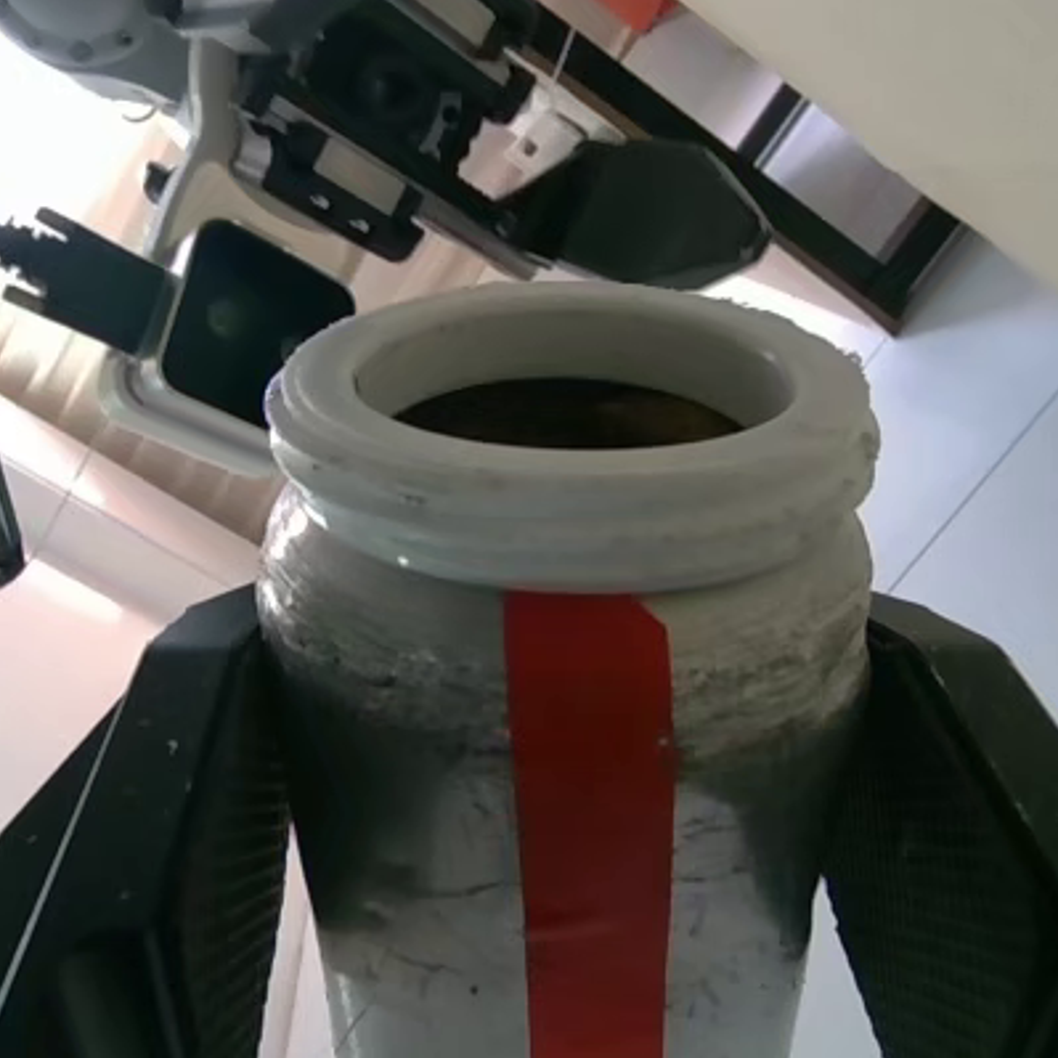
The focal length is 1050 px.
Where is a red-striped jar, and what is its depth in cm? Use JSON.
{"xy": [568, 863], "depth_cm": 7.1}
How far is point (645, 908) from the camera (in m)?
0.073
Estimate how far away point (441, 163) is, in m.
0.213
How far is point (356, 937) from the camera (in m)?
0.083
